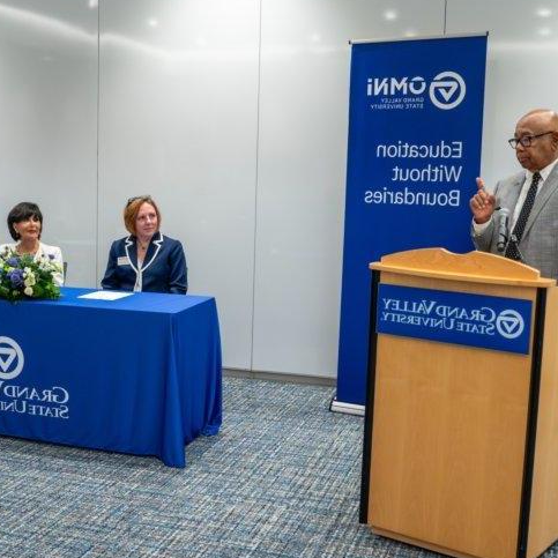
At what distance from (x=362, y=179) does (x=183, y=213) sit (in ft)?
5.31

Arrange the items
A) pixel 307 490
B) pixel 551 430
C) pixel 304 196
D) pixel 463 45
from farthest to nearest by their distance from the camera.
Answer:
pixel 304 196 → pixel 463 45 → pixel 307 490 → pixel 551 430

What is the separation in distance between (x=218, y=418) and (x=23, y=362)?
1.14 meters

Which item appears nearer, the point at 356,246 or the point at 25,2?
the point at 356,246

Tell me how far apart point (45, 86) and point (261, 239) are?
7.22 ft

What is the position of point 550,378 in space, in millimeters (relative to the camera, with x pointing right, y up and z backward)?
(986, -361, -2637)

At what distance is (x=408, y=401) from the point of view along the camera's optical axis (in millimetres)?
2798

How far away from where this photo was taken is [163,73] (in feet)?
18.5

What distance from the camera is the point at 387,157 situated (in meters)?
4.61

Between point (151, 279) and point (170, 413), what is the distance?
4.13 feet

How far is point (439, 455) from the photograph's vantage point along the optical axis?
2742 millimetres

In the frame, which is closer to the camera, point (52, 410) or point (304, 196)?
point (52, 410)

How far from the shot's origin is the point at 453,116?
445 centimetres

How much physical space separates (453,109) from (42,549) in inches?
129

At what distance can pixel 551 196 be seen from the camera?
316 cm

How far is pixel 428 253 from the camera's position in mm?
2713

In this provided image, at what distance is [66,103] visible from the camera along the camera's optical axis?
19.4 ft

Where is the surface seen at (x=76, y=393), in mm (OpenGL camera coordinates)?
(-1068, -605, -3894)

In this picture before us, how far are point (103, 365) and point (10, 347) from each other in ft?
1.85

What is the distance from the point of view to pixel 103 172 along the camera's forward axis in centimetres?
586

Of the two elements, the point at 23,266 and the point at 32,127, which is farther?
the point at 32,127

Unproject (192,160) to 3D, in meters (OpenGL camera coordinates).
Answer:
(-0.66, 0.91, -5.63)

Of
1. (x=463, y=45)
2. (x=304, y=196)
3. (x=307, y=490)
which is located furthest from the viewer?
(x=304, y=196)
